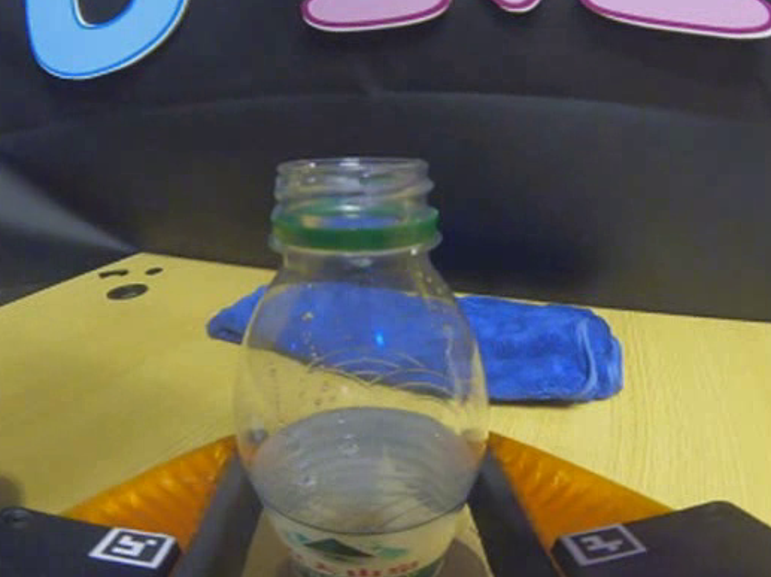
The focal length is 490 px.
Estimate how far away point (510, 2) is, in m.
0.315
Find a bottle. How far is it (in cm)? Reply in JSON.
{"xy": [363, 371], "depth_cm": 9.8}
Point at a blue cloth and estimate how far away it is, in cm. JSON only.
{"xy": [548, 345], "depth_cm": 33.0}
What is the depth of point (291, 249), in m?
0.098
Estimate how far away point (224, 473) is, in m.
0.118
